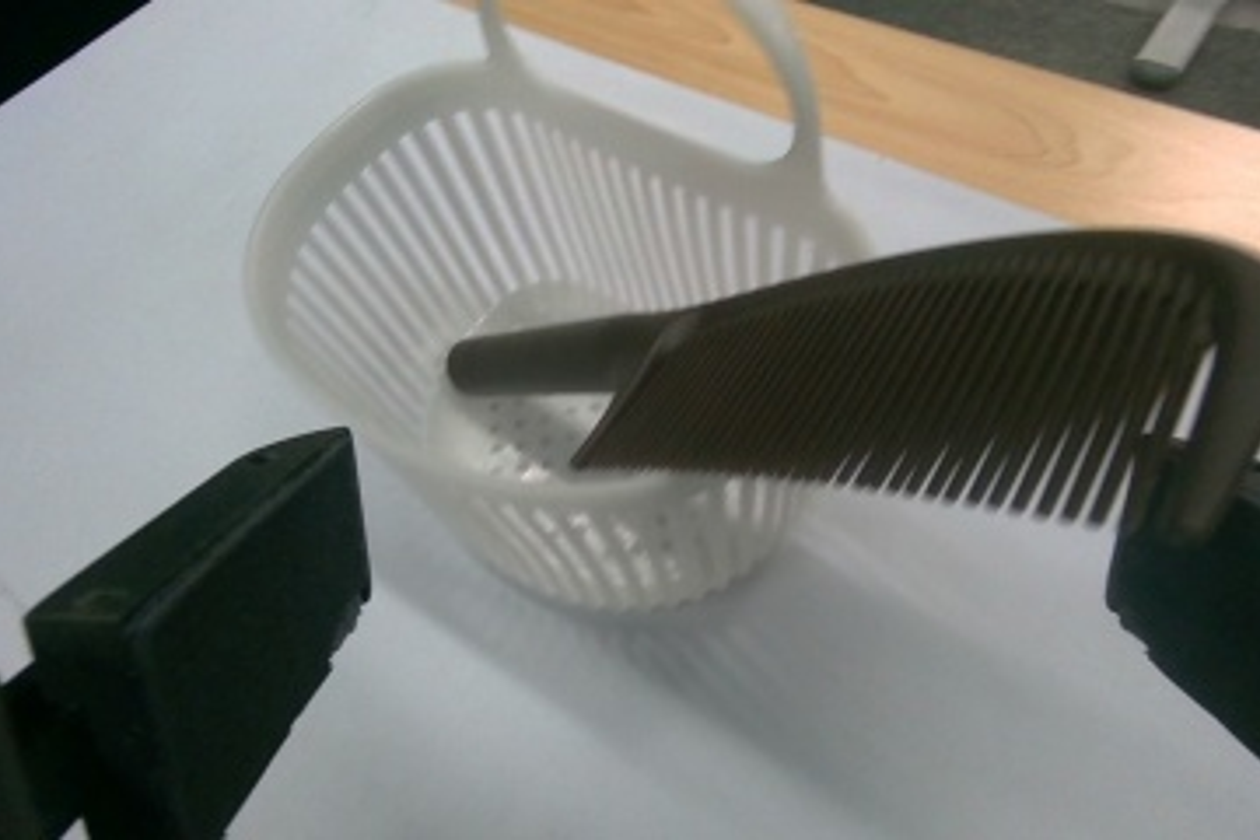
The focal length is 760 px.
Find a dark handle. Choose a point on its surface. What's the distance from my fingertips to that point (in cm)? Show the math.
Where the fingertips would meet: at (723, 463), depth: about 11.2 cm
Dark handle: at (579, 358), depth: about 18.2 cm
Forward = object depth - fingertip depth = 18.2 - 11.2 = 7.0 cm
Right of the fingertips: about -2.9 cm
Down from the fingertips: about -2.1 cm
Straight-line distance = sqrt(forward^2 + right^2 + down^2) = sqrt(7.0^2 + (-2.9)^2 + (-2.1)^2) = 7.9 cm
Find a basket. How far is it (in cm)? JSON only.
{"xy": [488, 208], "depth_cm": 22.8}
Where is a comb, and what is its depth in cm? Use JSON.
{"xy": [967, 372], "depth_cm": 10.1}
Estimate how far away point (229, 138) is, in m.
0.34
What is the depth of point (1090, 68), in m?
1.23
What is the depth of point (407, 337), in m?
0.23
